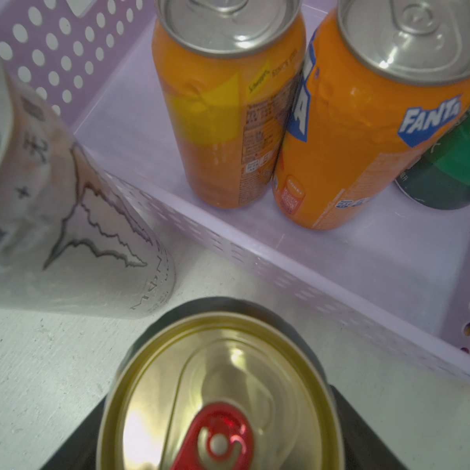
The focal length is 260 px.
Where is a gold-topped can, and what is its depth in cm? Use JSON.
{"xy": [220, 395], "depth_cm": 6.7}
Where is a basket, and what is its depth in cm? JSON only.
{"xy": [395, 275], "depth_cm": 18.3}
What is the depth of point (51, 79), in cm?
20.6
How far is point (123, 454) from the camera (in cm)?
6.4
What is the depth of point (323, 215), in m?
0.162
